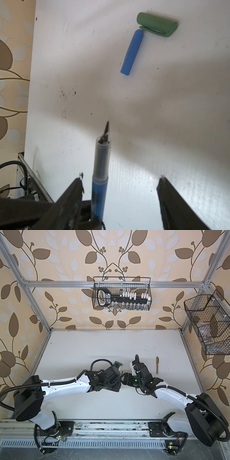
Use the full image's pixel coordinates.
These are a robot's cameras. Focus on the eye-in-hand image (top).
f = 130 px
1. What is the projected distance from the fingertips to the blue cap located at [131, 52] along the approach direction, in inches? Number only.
5.3
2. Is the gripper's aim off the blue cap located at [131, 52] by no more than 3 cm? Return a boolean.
false
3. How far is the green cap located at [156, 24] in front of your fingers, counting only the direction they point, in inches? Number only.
4.7
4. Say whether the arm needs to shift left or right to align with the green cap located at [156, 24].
right
